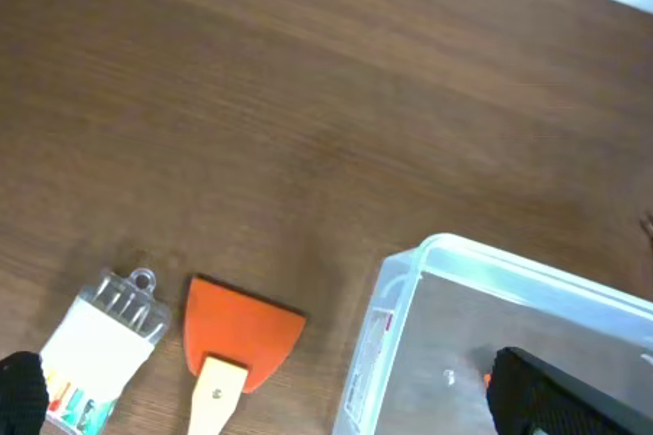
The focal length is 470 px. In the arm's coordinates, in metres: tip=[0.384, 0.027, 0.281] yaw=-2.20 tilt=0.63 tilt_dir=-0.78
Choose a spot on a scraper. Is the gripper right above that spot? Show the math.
Scraper: pixel (243, 331)
Going straight down, the gripper lands at: (229, 309)
Gap right in the image ≈ 0.012 m
Gap up in the image ≈ -0.016 m
Image right, in the arm's axes = (cos(yaw), sin(yaw)) = (cos(-2.20), sin(-2.20)) = (-0.589, -0.808)
Image up, in the arm's axes = (-sin(yaw), cos(yaw)) = (0.808, -0.589)
Move = gap right * image right + gap up * image up = 0.012 * (-0.589, -0.808) + (-0.016) * (0.808, -0.589) = (-0.020, 0.000) m
Target = tip + move = (0.384, 0.027) + (-0.020, 0.000) = (0.364, 0.027) m
Distance to move = sqrt((-0.020)^2 + 0.000^2) = 0.02000 m
Lined up (within 0.02 m)? 0.02000 >= 0.02, so no
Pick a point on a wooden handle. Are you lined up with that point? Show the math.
Wooden handle: pixel (220, 383)
Going straight down, the gripper lands at: (229, 309)
Gap right in the image ≈ -0.006 m
Gap up in the image ≈ -0.055 m
Image right, in the arm's axes = (cos(yaw), sin(yaw)) = (cos(-2.20), sin(-2.20)) = (-0.589, -0.808)
Image up, in the arm's axes = (-sin(yaw), cos(yaw)) = (0.808, -0.589)
Move = gap right * image right + gap up * image up = -0.006 * (-0.589, -0.808) + (-0.055) * (0.808, -0.589) = (-0.041, 0.037) m
Target = tip + move = (0.384, 0.027) + (-0.041, 0.037) = (0.343, 0.064) m
Distance to move = sqrt((-0.041)^2 + 0.037^2) = 0.055 m
Lined up (within 0.02 m)? 0.055 >= 0.02, so no
